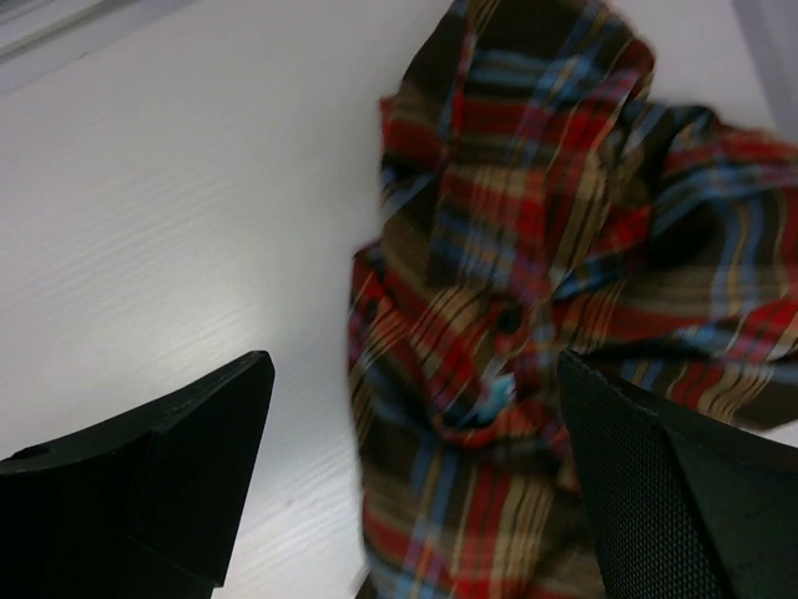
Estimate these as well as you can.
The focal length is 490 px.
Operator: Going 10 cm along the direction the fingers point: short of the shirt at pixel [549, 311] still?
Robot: No
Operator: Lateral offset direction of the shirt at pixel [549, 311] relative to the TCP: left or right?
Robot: Right
